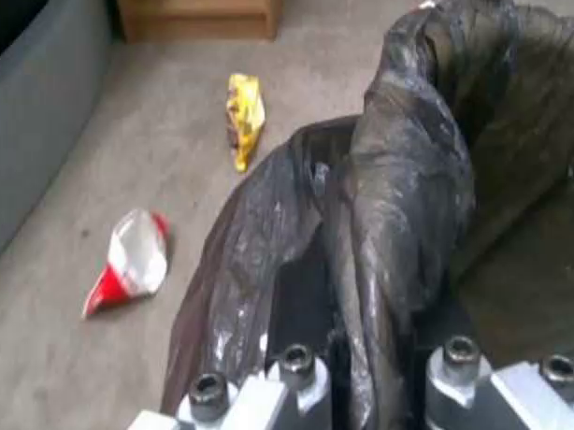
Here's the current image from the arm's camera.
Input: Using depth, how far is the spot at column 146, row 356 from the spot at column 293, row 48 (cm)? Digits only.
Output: 73.2
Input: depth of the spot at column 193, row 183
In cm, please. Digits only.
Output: 82.0
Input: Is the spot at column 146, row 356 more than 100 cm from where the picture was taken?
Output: No.
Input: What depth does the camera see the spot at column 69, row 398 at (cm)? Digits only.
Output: 55.7
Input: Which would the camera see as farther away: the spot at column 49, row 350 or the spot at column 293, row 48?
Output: spot at column 293, row 48
